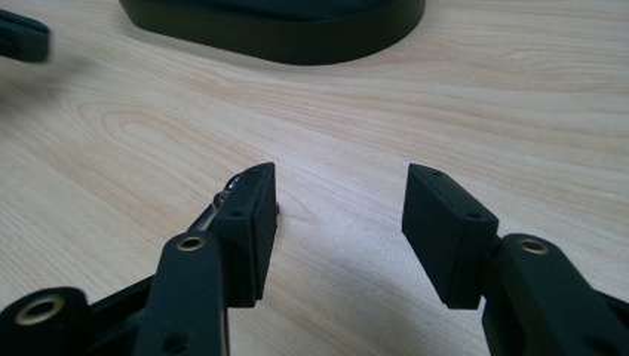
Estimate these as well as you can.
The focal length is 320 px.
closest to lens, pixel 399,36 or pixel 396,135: pixel 396,135
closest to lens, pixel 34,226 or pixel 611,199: pixel 611,199
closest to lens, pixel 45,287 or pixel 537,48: pixel 45,287
